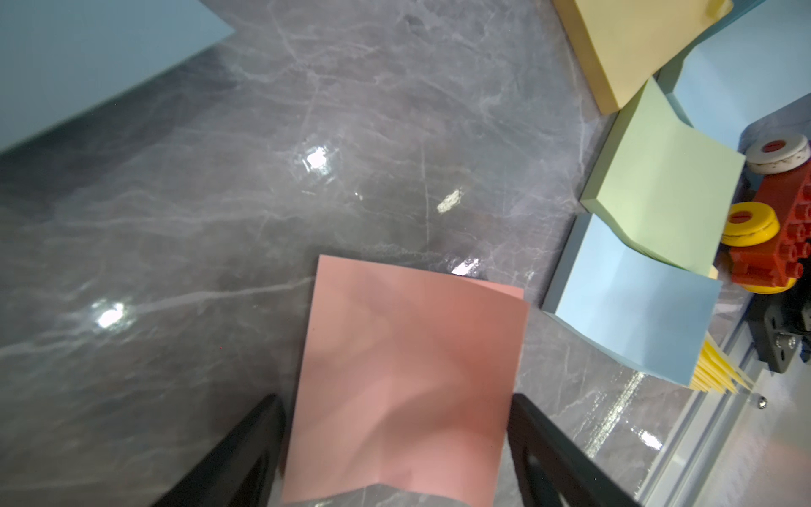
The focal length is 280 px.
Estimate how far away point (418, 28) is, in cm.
11.1
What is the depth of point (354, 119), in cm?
10.3
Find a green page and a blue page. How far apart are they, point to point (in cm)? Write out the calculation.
Green page: at (660, 187), depth ~ 15.6 cm
Blue page: at (635, 305), depth ~ 14.9 cm
Gap across the image ~ 6.3 cm
Depth gap = 15.6 - 14.9 = 0.7 cm
Distance = sqrt(gap across the image**2 + depth gap**2) = sqrt(6.3**2 + 0.7**2) = 6.3 cm
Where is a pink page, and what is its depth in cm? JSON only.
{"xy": [409, 368], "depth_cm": 10.4}
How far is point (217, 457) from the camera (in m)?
0.065
